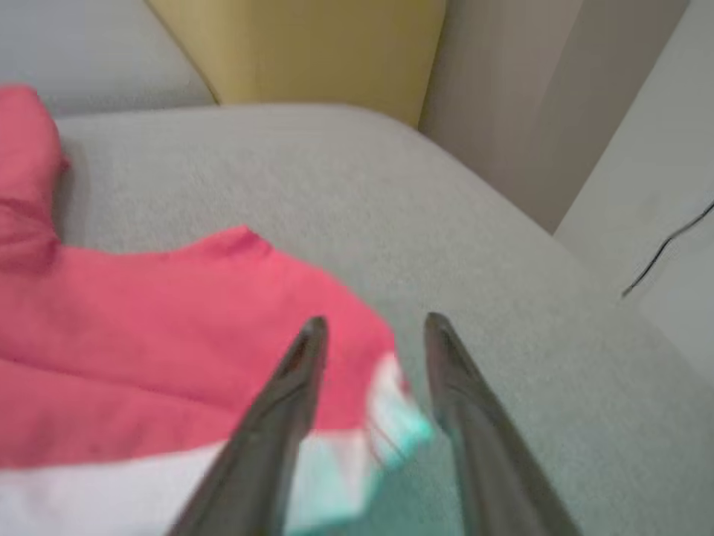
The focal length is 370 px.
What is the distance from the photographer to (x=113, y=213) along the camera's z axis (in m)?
0.211

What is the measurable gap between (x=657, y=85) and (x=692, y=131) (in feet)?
0.295

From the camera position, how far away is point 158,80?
1.578ft

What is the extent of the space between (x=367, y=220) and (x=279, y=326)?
0.313 feet

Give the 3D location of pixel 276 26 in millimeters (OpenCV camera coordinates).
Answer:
(-95, -286, 458)

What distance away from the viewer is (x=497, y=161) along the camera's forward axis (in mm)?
557

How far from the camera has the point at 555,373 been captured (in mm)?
172

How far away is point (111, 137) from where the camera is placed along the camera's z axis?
0.873 ft

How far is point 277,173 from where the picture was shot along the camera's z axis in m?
0.258

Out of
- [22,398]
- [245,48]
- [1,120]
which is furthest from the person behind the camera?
[245,48]

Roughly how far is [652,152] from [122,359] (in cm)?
75.0

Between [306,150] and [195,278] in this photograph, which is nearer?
[195,278]

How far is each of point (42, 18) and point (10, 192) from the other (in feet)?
1.466

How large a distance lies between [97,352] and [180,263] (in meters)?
0.056

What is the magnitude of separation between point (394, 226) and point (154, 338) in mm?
145

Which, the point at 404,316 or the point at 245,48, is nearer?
the point at 404,316

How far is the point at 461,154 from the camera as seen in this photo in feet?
2.016

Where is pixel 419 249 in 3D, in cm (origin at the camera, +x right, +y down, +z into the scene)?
(3.8, -1.1, 22.2)

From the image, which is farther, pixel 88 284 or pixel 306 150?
pixel 306 150

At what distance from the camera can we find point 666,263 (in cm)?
60.2

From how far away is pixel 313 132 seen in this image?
308 millimetres

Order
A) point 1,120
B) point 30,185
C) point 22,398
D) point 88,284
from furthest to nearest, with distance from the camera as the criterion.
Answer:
point 1,120, point 30,185, point 88,284, point 22,398

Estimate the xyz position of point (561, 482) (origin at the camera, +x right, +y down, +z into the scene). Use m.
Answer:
(0.082, 0.086, 0.136)
